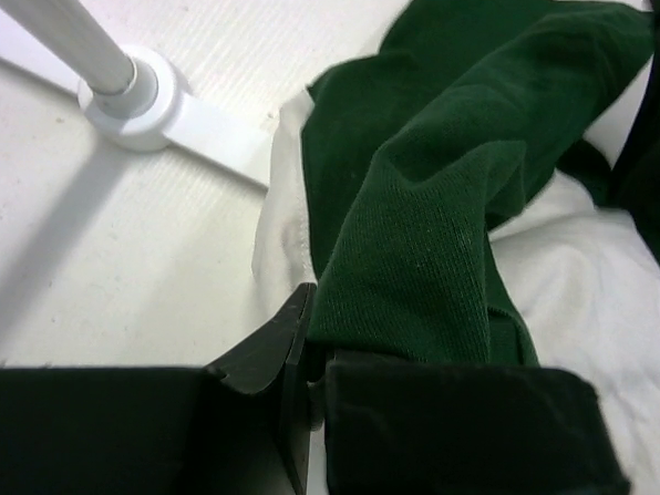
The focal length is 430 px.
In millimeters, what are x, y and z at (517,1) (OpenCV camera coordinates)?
(98, -128, 220)

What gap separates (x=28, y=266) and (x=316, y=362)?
240 mm

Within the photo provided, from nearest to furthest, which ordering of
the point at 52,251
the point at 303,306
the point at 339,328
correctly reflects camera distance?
the point at 339,328 < the point at 303,306 < the point at 52,251

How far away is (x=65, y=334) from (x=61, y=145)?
0.372 feet

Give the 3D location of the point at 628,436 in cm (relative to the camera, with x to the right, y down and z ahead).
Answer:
(13.0, 8.2, 18.4)

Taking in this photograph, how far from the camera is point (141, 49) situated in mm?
242

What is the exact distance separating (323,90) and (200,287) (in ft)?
0.428

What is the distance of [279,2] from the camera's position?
283 millimetres

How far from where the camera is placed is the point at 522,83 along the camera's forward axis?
164mm

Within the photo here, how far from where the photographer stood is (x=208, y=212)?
26.1 cm

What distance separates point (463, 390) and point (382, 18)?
0.300m

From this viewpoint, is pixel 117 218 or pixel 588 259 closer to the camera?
pixel 588 259

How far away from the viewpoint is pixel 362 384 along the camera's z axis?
0.110ft

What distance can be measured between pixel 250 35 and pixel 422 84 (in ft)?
0.424

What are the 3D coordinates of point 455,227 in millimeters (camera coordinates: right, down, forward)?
(29, -5, 99)

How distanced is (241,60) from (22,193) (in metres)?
0.155

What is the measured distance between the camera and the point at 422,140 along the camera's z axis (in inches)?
5.29

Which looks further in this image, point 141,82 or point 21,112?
point 21,112

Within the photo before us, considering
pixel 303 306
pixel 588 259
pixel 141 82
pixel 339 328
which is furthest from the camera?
pixel 141 82

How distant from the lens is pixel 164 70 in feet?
0.795

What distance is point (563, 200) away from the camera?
21.3 centimetres

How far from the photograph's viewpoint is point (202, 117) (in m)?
0.249
